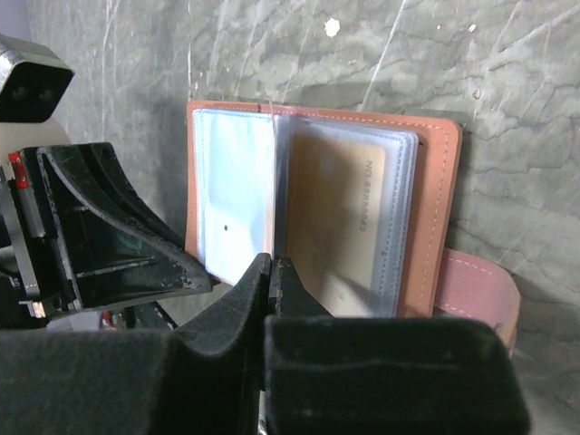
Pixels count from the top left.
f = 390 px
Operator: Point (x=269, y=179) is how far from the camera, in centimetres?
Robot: Roughly 16.5 cm.
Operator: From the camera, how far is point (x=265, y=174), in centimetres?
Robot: Roughly 16.7 cm.
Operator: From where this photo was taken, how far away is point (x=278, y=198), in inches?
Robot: That's 6.5 in.
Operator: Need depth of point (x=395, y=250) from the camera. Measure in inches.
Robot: About 5.3 in.
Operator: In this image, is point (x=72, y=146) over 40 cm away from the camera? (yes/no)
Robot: no
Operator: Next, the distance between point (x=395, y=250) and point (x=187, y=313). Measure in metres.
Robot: Straight line: 0.222 m.
